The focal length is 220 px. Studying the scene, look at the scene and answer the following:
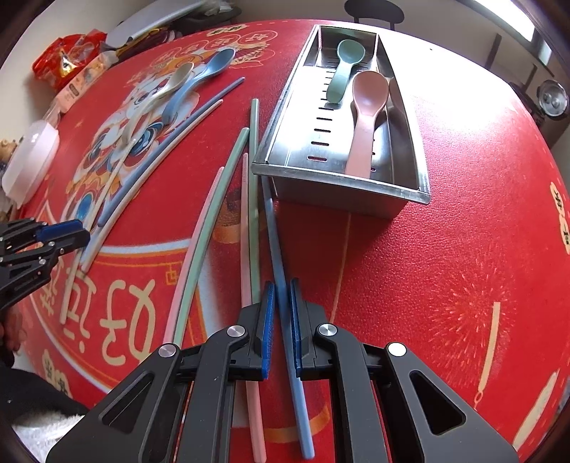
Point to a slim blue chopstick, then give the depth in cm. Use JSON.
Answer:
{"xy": [274, 228], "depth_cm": 13.8}

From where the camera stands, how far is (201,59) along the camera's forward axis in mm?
261

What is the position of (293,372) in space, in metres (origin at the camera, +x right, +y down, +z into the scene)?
(0.007, 0.078, 0.110)

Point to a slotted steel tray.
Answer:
(295, 118)

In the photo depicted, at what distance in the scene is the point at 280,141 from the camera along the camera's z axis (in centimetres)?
13.0

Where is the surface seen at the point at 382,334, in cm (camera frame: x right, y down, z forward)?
(6.0, 5.8, 11.2)

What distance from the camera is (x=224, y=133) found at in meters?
0.180

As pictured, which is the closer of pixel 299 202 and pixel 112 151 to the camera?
pixel 299 202

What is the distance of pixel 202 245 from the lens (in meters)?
0.141

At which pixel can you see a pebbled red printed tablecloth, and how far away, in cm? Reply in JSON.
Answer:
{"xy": [445, 249], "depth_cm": 12.2}

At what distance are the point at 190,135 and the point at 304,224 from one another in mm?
146

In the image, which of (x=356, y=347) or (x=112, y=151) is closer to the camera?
(x=356, y=347)

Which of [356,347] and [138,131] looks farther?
[138,131]

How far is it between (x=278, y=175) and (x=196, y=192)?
0.084 m

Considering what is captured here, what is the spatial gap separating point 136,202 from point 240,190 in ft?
0.339

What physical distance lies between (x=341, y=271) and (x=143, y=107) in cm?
28.1

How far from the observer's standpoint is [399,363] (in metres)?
0.055

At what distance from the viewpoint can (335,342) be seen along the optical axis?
69 millimetres

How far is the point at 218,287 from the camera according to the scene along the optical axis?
0.438 ft

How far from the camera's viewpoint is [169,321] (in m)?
0.126
